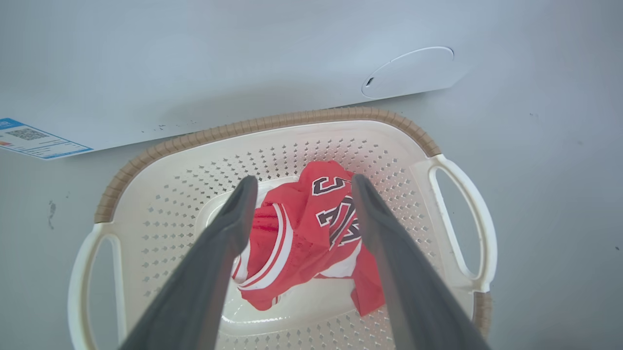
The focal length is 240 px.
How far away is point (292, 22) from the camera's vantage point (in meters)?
0.19

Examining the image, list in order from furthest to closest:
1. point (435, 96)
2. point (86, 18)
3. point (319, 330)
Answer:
point (435, 96) → point (319, 330) → point (86, 18)

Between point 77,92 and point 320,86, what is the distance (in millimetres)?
242

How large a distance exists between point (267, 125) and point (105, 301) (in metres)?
0.33

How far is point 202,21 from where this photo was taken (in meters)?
0.17

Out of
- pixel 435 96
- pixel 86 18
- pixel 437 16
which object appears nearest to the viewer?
pixel 86 18

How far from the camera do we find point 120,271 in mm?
193

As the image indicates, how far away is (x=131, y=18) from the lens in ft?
0.52

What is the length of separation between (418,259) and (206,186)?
0.933 ft

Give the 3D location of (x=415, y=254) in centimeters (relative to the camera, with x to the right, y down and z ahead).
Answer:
(2.9, 2.4, 6.5)

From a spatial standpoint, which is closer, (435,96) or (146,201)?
(146,201)

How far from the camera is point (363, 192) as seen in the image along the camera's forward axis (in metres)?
0.09

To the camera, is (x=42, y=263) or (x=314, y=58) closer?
(x=314, y=58)

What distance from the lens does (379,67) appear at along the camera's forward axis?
0.888 feet

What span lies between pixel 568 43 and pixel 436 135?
0.39 meters

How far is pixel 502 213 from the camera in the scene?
0.37 metres

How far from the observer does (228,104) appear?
0.29 metres

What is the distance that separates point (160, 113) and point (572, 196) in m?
0.63

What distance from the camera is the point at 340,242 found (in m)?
0.26

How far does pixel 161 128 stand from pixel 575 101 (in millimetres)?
708

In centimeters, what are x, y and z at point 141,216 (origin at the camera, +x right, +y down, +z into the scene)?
(-15.8, 4.6, 22.5)

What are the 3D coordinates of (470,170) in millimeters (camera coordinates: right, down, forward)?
(260, 5, 381)
